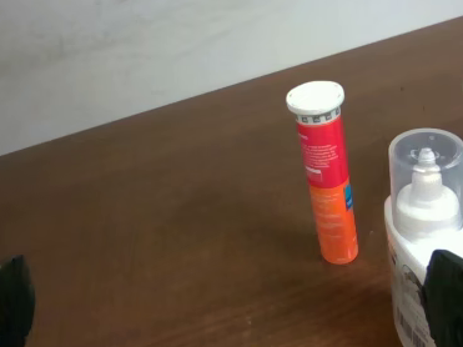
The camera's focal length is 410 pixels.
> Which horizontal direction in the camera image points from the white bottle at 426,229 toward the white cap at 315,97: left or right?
Left.
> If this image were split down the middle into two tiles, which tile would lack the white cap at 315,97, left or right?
Left.
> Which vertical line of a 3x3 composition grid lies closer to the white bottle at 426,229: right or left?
Right.
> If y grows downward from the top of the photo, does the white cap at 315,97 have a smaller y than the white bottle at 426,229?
Yes.
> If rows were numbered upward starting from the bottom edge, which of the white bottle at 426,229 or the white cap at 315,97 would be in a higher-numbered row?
The white cap.
